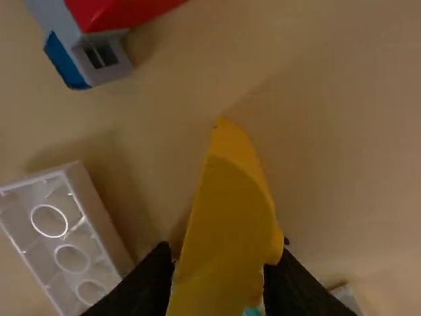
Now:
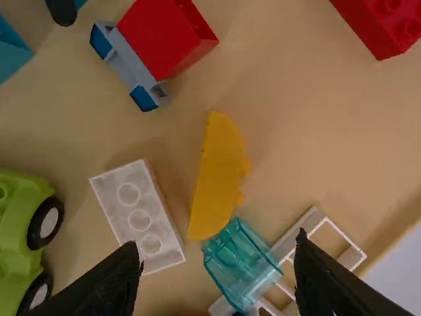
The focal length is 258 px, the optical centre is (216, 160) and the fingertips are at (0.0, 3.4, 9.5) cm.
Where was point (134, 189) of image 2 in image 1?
[59, 215]
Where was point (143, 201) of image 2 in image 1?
[74, 235]
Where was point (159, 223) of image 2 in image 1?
[99, 269]
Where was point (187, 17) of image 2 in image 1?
out of view
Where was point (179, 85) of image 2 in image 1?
[149, 46]
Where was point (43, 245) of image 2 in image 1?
out of view
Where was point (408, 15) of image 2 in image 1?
out of view
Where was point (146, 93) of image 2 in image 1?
[66, 54]
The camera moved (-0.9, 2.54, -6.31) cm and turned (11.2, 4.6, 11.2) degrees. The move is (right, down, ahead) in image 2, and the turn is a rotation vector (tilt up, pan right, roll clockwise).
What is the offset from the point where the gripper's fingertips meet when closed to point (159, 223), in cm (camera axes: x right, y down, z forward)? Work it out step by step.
Same point in image 1: (99, 269)
Lens distortion: small
Without the rotation = (99, 269) rotated by (-11.2, -4.6, -11.2) degrees = (90, 368)
Parallax in y = 368 - 223 = 145 px
Pixels from centre = 368 - 160 = 208 px
Depth = (focal length * move down - pixels from centre * move ahead) / parallax = (258 * 2.54 - 208 * (-6.31)) / 145 = (655.32 - (-1312.48)) / 145 = 1967.8 / 145 = 13.6 cm
Right of the camera = (x - centre x) * depth / focal length = (159 - 216) * 13.6 / 258 = -3.0 cm
Down from the camera = (y - centre y) * depth / focal length = (223 - 160) * 13.6 / 258 = 3.3 cm
From the fingertips = (right, down, depth) - fingertips = (-3.0, 3.3, 13.6) - (0.0, 3.4, 9.5) = (-3.0, -0.1, 4.1) cm
Is that point where the fingertips would close? no
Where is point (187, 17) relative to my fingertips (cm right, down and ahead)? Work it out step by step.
Same point in image 1: out of view, so can't triangulate
Depth by eye ~ 11.3 cm
Right of the camera = (x - centre x) * depth / focal length = (187 - 216) * 11.3 / 258 = -1.3 cm
Down from the camera = (y - centre y) * depth / focal length = (17 - 160) * 11.3 / 258 = -6.3 cm
From the fingertips = (right, down, depth) - fingertips = (-1.3, -6.3, 11.3) - (0.0, 3.4, 9.5) = (-1.3, -9.7, 1.8) cm
Is that point where the fingertips would close? no
